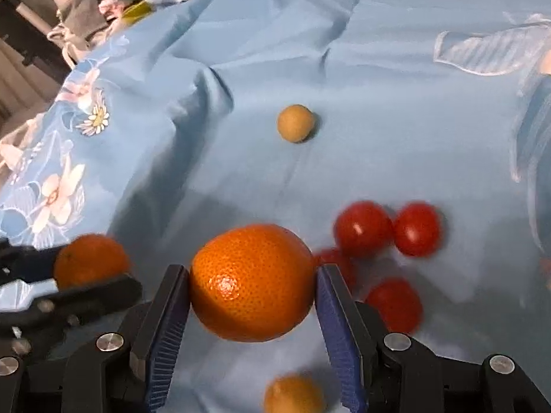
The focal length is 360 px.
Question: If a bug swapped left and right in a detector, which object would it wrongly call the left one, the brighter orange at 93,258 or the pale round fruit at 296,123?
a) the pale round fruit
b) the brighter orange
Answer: a

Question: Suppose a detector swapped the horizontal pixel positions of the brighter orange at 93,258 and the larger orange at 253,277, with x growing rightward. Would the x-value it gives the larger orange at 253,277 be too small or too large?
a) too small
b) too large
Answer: a

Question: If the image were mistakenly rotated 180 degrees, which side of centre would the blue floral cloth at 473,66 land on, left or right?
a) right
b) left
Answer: b

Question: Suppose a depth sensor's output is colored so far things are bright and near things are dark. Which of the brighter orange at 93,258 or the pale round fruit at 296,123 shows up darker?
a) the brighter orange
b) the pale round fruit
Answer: a

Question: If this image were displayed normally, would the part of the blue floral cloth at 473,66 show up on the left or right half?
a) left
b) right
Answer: b

